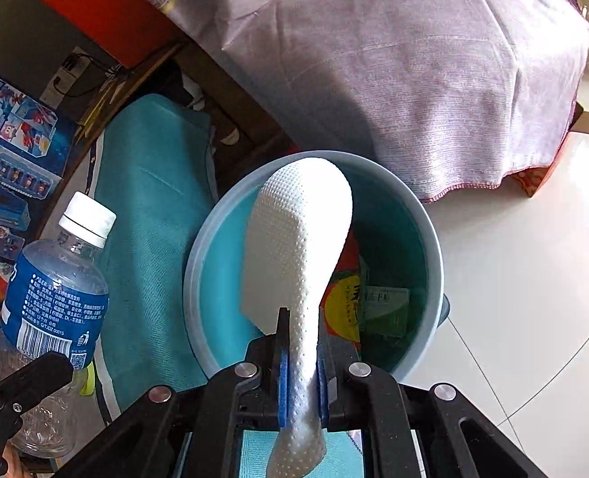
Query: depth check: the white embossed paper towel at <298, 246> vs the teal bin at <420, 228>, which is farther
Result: The teal bin is further away.
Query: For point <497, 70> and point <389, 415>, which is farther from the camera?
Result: I think point <497, 70>.
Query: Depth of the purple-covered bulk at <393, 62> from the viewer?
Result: Maybe 0.200 meters.
